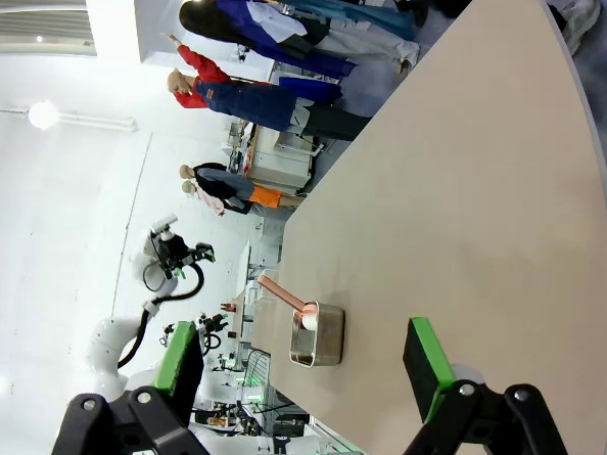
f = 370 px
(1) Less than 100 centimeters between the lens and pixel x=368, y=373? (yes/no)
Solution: yes
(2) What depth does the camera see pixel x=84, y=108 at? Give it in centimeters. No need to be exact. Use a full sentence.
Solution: The z-distance from the camera to pixel x=84, y=108 is 407 centimeters.
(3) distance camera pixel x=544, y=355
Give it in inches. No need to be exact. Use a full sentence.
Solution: Pixel x=544, y=355 has a depth from the camera of 10 inches.
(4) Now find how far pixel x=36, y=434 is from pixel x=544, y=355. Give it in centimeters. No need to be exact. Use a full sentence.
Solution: Taking depth into account, pixel x=544, y=355 and pixel x=36, y=434 are 610 centimeters apart.
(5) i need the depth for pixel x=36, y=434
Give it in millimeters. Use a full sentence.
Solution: Seen from the camera, pixel x=36, y=434 lies at a depth of 3741 millimeters.
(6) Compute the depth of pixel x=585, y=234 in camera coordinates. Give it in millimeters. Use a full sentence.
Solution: Pixel x=585, y=234 lies at roughly 229 millimeters from the camera.
